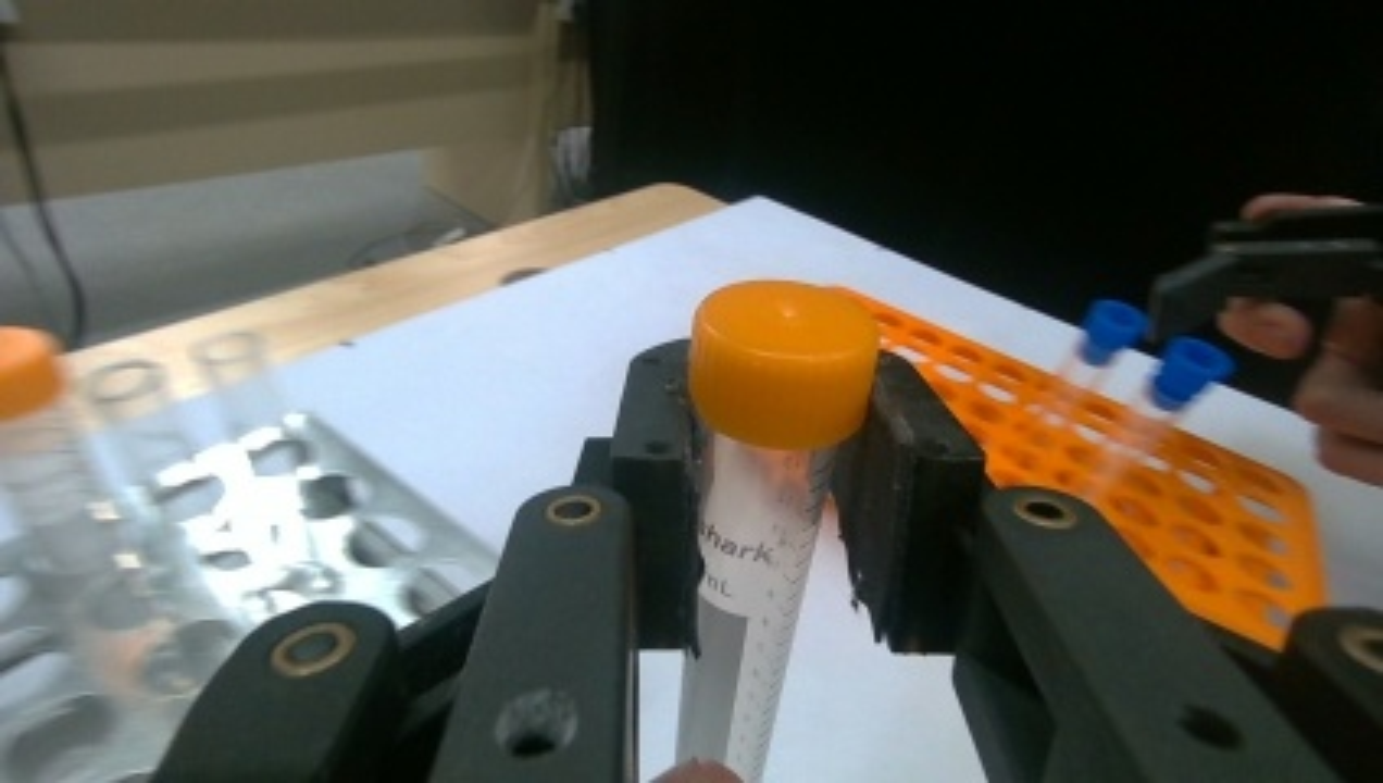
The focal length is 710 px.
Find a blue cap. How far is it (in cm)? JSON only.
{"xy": [1198, 367], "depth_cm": 21.5}
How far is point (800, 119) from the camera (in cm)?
130.5
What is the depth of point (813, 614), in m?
0.276
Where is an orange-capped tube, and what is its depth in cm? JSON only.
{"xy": [784, 337], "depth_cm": 8.4}
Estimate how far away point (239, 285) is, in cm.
165.9
